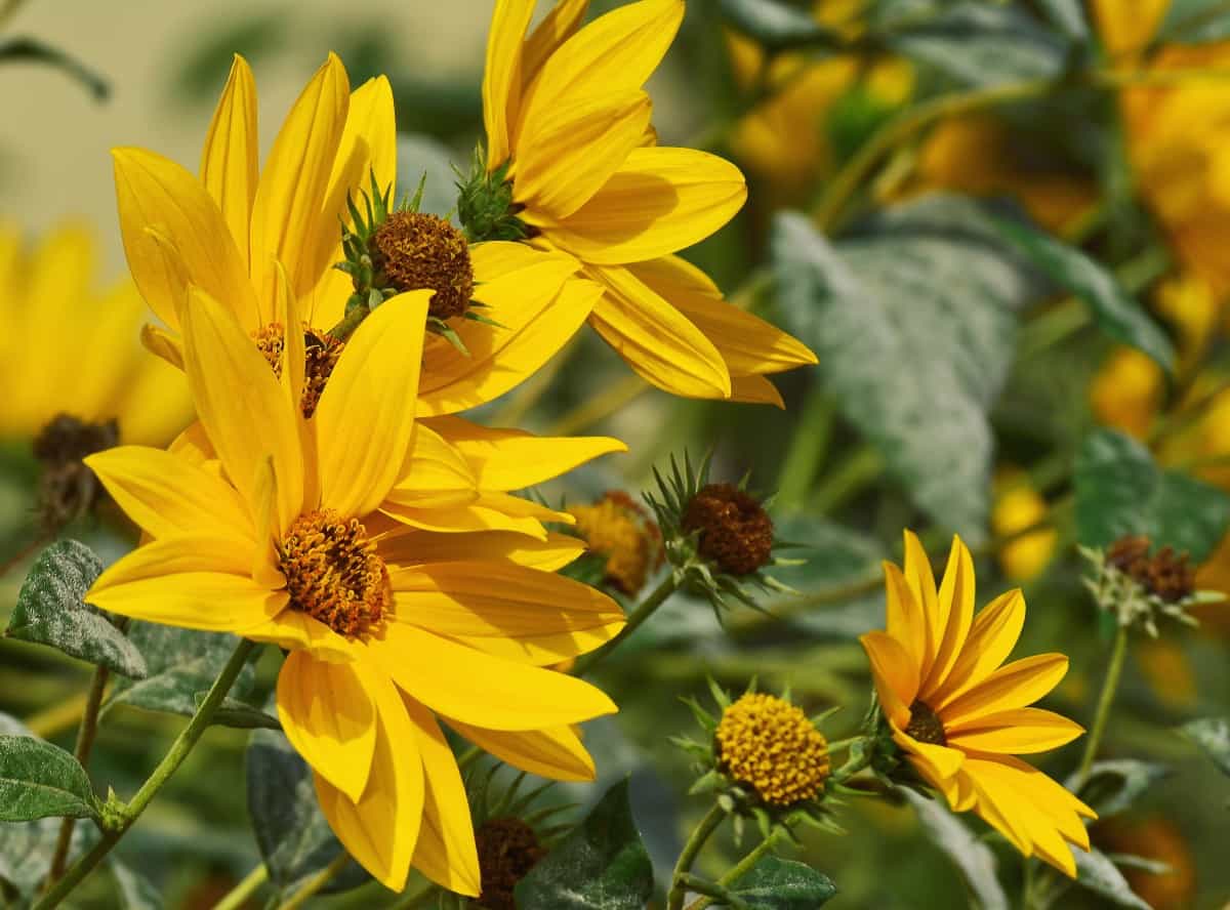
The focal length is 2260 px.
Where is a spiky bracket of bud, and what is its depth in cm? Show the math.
Location: (690, 541)
Opposite edges: (653, 468), (755, 609)
Apparent size = √((755 − 653)² + (609 − 468)²) = 174 px
Real size ≈ 2.4 cm
Distance from the camera = focal length × real size ÷ apparent size = 2260 × 2.4 ÷ 174 = 31.2 cm
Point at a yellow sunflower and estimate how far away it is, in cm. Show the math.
Location: (364, 578)
Opposite edges: (182, 307), (478, 893)
Apparent size = √((478 − 182)² + (893 − 307)²) = 657 px
Real size ≈ 8.0 cm
Distance from the camera = focal length × real size ÷ apparent size = 2260 × 8.0 ÷ 657 = 27.5 cm
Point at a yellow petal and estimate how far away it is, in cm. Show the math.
Location: (484, 684)
Opposite edges: (370, 650), (614, 711)
Apparent size = √((614 − 370)² + (711 − 650)²) = 252 px
Real size ≈ 3.1 cm
Distance from the camera = focal length × real size ÷ apparent size = 2260 × 3.1 ÷ 252 = 27.8 cm
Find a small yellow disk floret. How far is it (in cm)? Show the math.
Location: (773, 749)
Opposite edges: (727, 708), (819, 791)
Apparent size = √((819 − 727)² + (791 − 708)²) = 124 px
Real size ≈ 1.6 cm
Distance from the camera = focal length × real size ÷ apparent size = 2260 × 1.6 ÷ 124 = 29.2 cm
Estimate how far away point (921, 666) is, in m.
0.298
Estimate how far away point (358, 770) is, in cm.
26.4
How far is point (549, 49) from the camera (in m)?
0.312
